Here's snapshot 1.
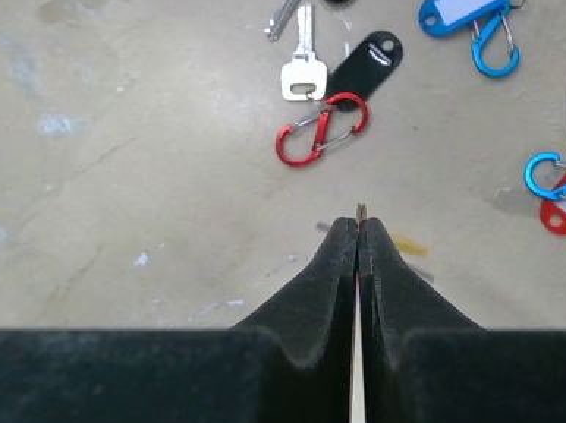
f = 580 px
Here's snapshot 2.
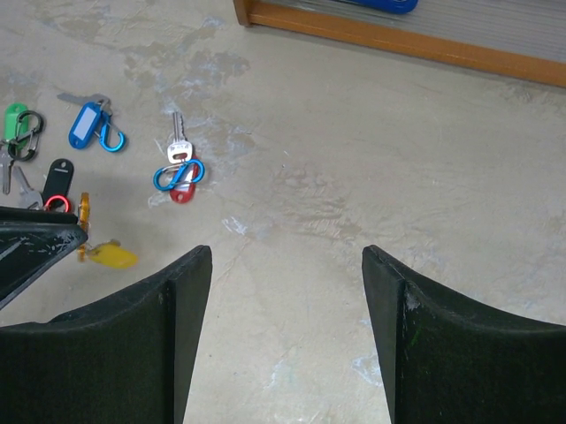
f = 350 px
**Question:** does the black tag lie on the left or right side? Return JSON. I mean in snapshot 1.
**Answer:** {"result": "right"}

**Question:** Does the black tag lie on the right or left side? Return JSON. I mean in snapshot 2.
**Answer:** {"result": "left"}

